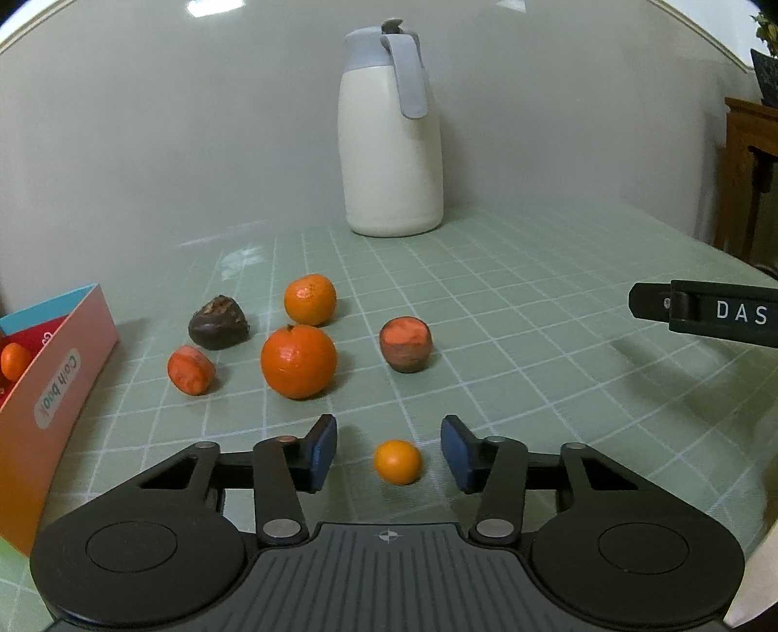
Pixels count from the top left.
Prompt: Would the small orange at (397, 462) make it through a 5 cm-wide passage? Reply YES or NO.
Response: YES

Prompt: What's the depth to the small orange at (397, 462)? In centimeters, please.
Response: Around 14.0 cm.

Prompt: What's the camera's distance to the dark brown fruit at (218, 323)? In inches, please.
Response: Roughly 9.3 in from the viewpoint.

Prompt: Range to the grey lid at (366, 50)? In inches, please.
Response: 12.2 in, roughly.

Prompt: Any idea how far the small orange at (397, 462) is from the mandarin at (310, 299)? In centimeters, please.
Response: They're about 14.0 cm apart.

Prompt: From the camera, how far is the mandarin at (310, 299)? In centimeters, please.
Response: Depth: 24.4 cm.

